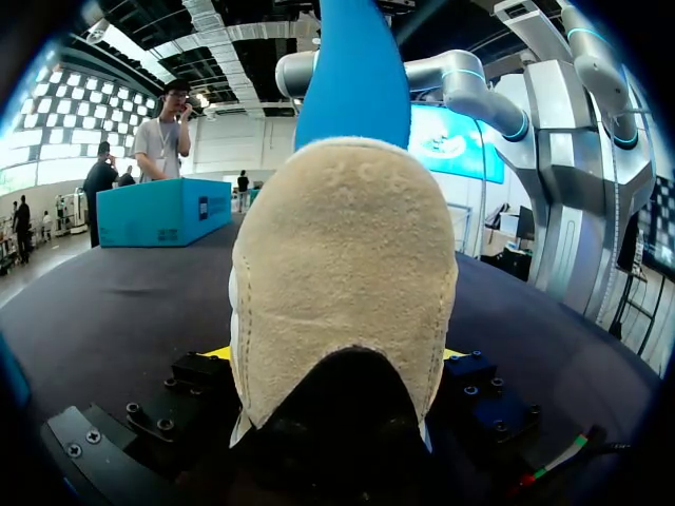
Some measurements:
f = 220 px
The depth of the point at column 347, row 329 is 52 millimeters.
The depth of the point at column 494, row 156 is 1418 millimeters.
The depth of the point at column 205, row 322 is 164 millimeters.
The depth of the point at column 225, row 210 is 630 millimeters.
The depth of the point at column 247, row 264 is 57 millimeters.
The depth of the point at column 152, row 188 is 321 millimeters.
